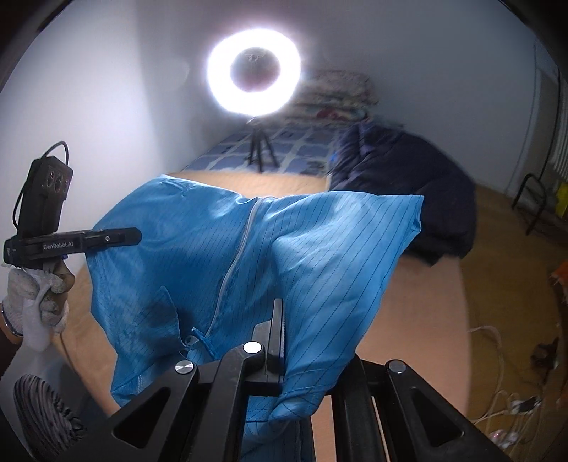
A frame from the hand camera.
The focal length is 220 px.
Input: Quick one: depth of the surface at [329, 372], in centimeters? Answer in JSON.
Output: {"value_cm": 6.6}
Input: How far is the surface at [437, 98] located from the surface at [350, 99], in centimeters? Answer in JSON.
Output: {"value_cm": 65.5}
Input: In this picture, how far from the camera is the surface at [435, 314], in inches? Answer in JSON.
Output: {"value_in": 11.6}
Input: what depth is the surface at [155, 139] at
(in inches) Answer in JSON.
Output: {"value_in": 23.3}
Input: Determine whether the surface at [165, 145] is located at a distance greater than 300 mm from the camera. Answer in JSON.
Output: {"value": true}
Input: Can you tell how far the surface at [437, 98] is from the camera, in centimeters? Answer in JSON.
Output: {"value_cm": 96.3}
